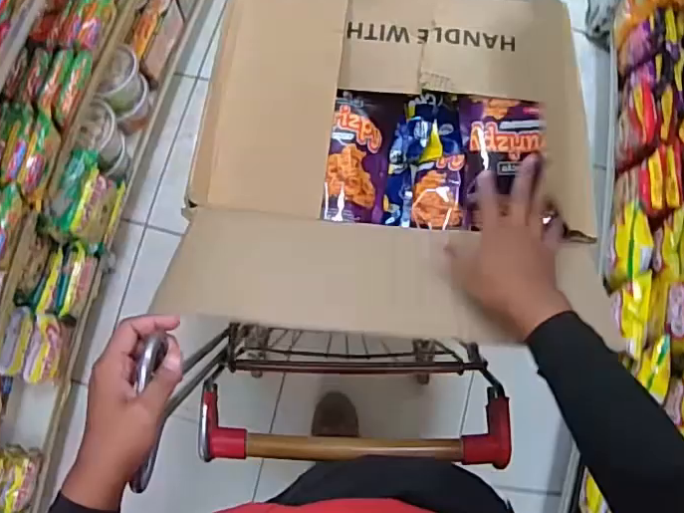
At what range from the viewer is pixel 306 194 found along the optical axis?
25.52 inches

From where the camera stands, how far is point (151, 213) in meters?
1.415

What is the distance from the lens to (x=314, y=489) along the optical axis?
50.9 centimetres

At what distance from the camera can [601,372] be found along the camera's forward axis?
1.422 ft

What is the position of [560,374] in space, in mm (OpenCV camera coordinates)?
(168, 96, 451)

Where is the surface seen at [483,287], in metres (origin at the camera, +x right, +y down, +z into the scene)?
(0.119, 0.028, 0.511)

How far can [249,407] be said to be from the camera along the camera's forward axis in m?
1.333

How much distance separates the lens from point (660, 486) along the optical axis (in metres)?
0.371

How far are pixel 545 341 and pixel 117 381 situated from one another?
32.2cm

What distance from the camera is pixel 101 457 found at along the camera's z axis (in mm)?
379

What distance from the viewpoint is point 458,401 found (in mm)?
1318

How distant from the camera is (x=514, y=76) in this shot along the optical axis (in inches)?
27.40

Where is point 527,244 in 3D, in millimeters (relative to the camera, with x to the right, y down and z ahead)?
(161, -7, 517)
